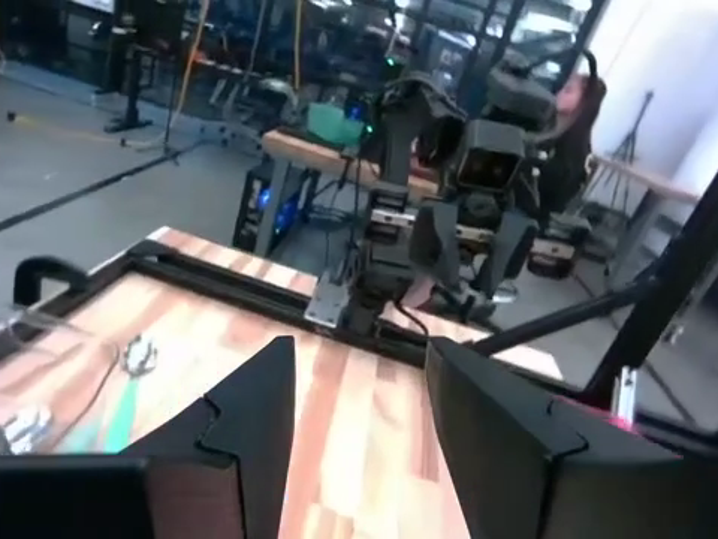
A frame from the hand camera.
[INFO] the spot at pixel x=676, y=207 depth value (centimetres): 379.7
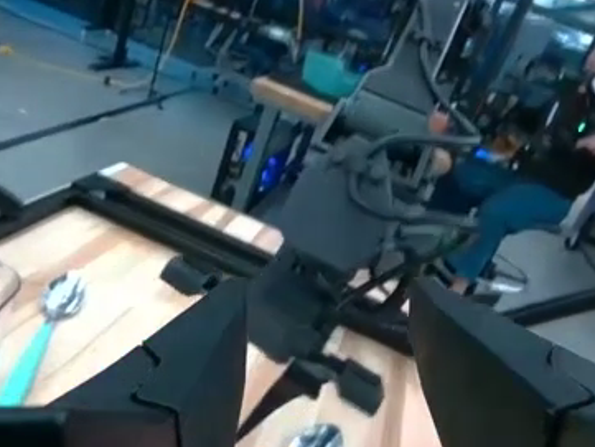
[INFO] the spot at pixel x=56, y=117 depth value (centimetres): 315.7
